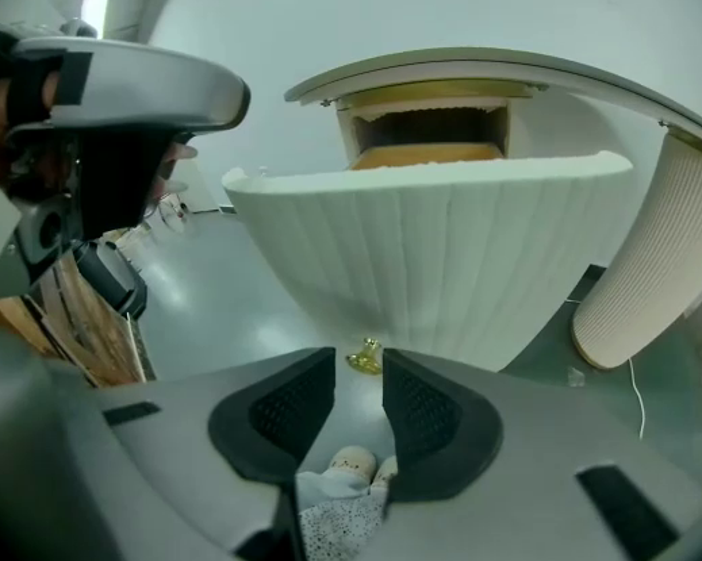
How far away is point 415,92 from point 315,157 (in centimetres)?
93.3

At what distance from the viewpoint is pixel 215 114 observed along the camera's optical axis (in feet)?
0.195

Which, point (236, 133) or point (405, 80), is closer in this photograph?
point (405, 80)

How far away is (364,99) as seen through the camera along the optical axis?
23.2 cm

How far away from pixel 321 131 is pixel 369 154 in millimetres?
753

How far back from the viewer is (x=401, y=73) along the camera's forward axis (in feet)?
0.440

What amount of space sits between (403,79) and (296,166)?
1.128 metres

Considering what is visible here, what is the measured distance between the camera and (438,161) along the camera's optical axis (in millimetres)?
297

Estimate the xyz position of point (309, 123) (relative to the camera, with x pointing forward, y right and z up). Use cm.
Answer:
(83.1, -21.9, 77.4)

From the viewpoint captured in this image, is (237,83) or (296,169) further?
(296,169)

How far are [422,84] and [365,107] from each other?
0.344 feet

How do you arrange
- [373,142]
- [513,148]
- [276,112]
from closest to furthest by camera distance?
[513,148] < [373,142] < [276,112]

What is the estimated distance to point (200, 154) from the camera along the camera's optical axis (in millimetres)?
1541

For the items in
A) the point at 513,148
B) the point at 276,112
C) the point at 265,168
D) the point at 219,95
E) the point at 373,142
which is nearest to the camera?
the point at 219,95

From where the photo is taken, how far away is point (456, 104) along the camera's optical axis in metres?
0.194

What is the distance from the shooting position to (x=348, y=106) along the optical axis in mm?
264

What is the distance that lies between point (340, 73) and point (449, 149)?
0.224m

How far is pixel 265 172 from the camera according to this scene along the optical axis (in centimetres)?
126.7

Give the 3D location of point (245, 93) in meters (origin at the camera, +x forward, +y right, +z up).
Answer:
(0.062, -0.048, 0.080)

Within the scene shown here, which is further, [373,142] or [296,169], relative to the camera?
[296,169]

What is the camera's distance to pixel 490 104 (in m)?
0.178

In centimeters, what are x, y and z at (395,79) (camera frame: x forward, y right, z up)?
(14.4, 4.4, 20.1)

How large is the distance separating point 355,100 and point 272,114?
99.9 cm
